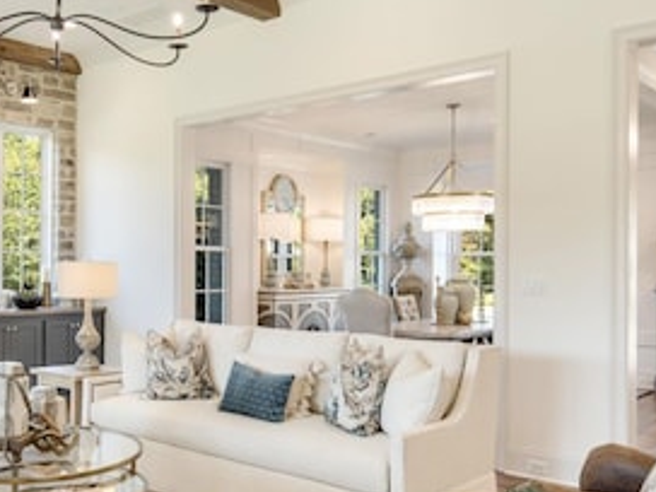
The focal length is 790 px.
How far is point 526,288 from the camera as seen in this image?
488 centimetres

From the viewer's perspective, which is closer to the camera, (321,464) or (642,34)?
(321,464)

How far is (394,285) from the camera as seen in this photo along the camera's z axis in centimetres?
1003

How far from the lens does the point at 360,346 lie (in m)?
4.11

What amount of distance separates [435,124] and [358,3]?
3.74 metres

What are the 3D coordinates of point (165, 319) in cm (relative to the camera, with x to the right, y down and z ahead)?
(-141, 64, 671)

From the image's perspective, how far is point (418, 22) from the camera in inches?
211

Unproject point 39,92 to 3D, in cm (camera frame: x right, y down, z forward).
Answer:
(-269, -143, 721)

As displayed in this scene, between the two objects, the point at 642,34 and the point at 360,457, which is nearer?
the point at 360,457

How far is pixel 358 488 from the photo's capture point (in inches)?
137

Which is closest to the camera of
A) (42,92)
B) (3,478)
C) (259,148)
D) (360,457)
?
(3,478)

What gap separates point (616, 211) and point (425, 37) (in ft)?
5.39

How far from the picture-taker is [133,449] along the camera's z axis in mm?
3298

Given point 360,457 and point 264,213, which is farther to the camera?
point 264,213

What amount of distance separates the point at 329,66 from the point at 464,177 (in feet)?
16.8

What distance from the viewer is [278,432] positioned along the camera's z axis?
3.81 m

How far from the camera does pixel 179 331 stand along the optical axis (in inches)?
190

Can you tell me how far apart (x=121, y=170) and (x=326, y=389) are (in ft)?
12.2

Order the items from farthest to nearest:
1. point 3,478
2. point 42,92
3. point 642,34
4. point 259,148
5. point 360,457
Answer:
point 259,148 → point 42,92 → point 642,34 → point 360,457 → point 3,478

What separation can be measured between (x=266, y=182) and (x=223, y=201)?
79cm

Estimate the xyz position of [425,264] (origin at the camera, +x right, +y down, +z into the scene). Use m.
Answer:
(1.25, 0.26, 10.86)

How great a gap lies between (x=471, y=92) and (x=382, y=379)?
4531 mm

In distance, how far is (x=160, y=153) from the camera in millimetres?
6814
